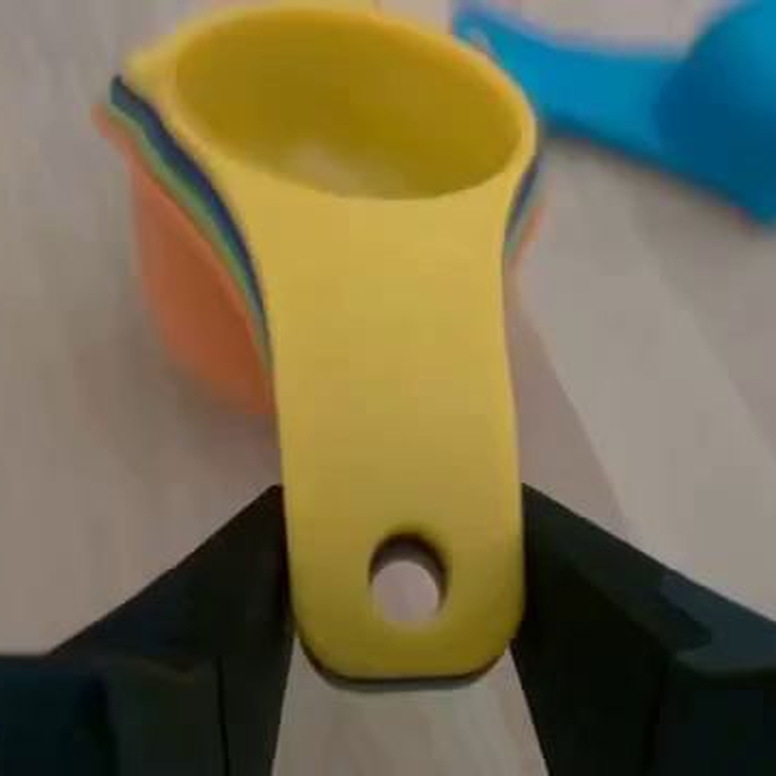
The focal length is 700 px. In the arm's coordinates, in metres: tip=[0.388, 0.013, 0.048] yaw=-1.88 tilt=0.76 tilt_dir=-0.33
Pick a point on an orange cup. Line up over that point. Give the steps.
Orange cup: pixel (190, 292)
Where the gripper would land: (385, 511)
Error right in the image ≈ -0.038 m
Error up in the image ≈ 0.052 m
Image right, in the arm's axes = (cos(yaw), sin(yaw)) = (cos(-1.88), sin(-1.88)) = (-0.304, -0.953)
Image up, in the arm's axes = (-sin(yaw), cos(yaw)) = (0.953, -0.304)
Move = error right × image right + error up × image up = -0.038 × (-0.304, -0.953) + 0.052 × (0.953, -0.304) = (0.061, 0.020) m
Target = tip + move = (0.388, 0.013) + (0.061, 0.020) = (0.449, 0.033) m
Length of the move = √(0.061² + 0.020²) = 0.064 m
Lined up to begin with (within 0.02 m)? 0.064 ≥ 0.02, so no
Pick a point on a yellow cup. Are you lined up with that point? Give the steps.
Yellow cup: pixel (348, 130)
Where the gripper would land: (385, 511)
Error right in the image ≈ -0.005 m
Error up in the image ≈ 0.077 m
Image right, in the arm's axes = (cos(yaw), sin(yaw)) = (cos(-1.88), sin(-1.88)) = (-0.304, -0.953)
Image up, in the arm's axes = (-sin(yaw), cos(yaw)) = (0.953, -0.304)
Move = error right × image right + error up × image up = -0.005 × (-0.304, -0.953) + 0.077 × (0.953, -0.304) = (0.075, -0.019) m
Target = tip + move = (0.388, 0.013) + (0.075, -0.019) = (0.463, -0.006) m
Length of the move = √(0.075² + (-0.019)²) = 0.077 m
Lined up (within 0.02 m)? 0.077 ≥ 0.02, so no
